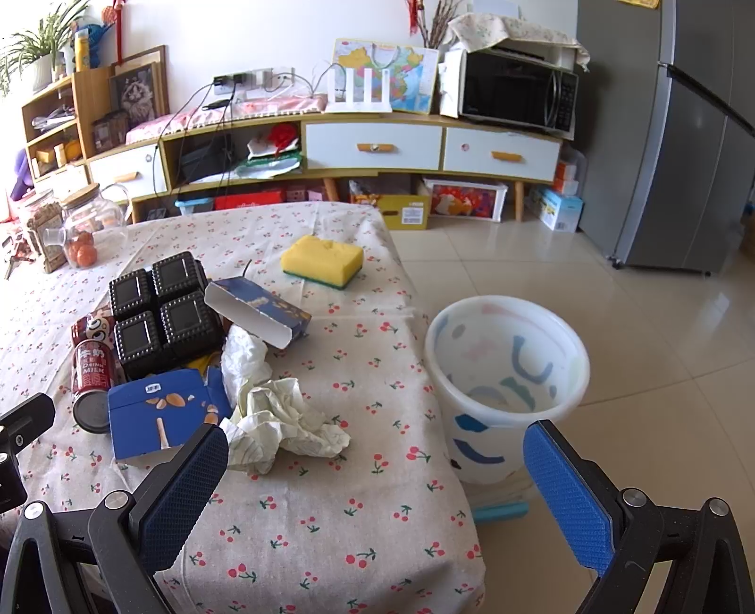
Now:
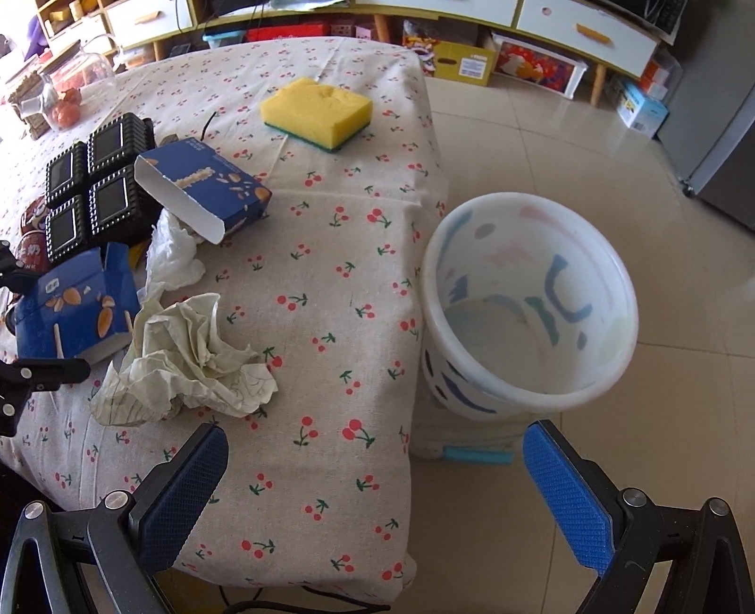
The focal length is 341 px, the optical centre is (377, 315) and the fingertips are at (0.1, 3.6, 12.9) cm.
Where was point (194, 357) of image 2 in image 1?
[289, 416]
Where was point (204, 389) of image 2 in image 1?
[304, 433]
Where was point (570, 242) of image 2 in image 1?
[523, 322]
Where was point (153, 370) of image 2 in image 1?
[262, 422]
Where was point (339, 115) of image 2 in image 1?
[344, 261]
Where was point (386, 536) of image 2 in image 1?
[459, 523]
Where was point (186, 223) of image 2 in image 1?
[256, 335]
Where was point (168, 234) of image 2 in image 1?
[247, 341]
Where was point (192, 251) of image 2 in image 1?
[263, 356]
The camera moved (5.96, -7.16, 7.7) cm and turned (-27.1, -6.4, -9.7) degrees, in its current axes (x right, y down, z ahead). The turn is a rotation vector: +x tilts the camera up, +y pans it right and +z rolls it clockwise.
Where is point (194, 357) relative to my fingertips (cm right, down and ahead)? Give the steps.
In image 1: (289, 416)
Lens distortion: too large to triangulate
Depth by eye ≈ 16.1 cm
Right of the camera ≈ -9.7 cm
Down from the camera ≈ 2.2 cm
From the fingertips = (right, down, depth) − fingertips = (-9.7, 2.2, 16.1) − (0.1, 3.6, 12.9) = (-9.8, -1.4, 3.2) cm
Between the fingers? no
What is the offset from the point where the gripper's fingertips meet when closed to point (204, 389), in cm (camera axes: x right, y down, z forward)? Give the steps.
In image 1: (304, 433)
Lens distortion: too large to triangulate
Depth by eye ≈ 15.2 cm
Right of the camera ≈ -8.7 cm
Down from the camera ≈ 3.7 cm
From the fingertips = (right, down, depth) − fingertips = (-8.7, 3.7, 15.2) − (0.1, 3.6, 12.9) = (-8.8, 0.1, 2.3) cm
Between the fingers? no
